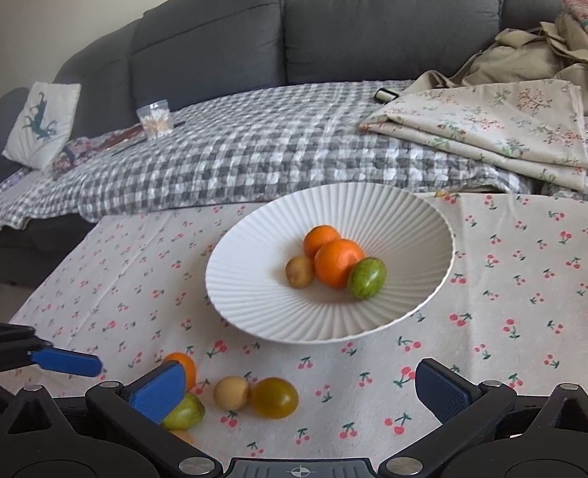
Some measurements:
Q1. Tell me how far into the scene the spot at column 164, row 190 sits, measured from the camera. Roughly is fine. Spell it out.
A1. Five hundred thirty-two millimetres

Q2. What distance separates the spot at column 306, row 30 from the camera? Roughly is fine. Spell it out.
A2. Eight hundred twenty-nine millimetres

Q3. Looking at this photo, what's the depth of the spot at column 55, row 41? Roughly is fine. Spell it out.
A3. One thousand two hundred ninety-one millimetres

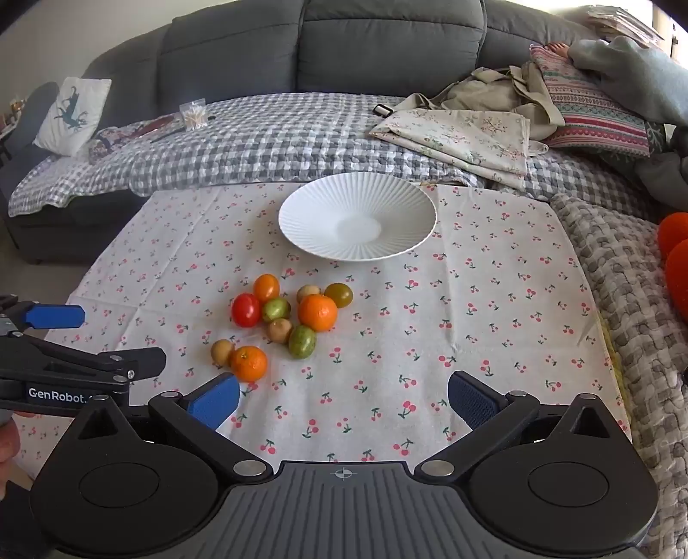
Q4. Tell me how far into the scene the spot at column 146, row 216 sits, measured from the camera. Roughly is fine. Spell it out.
A4. Five hundred thirty-six millimetres

Q5. What distance separates the spot at column 314, row 514 from the camera? Roughly is fine. Spell it out.
A5. Forty-five millimetres

Q6. Looking at this photo, what's the depth of the spot at column 177, row 155? Roughly is fine. Spell it out.
A6. Five hundred eighty-two millimetres

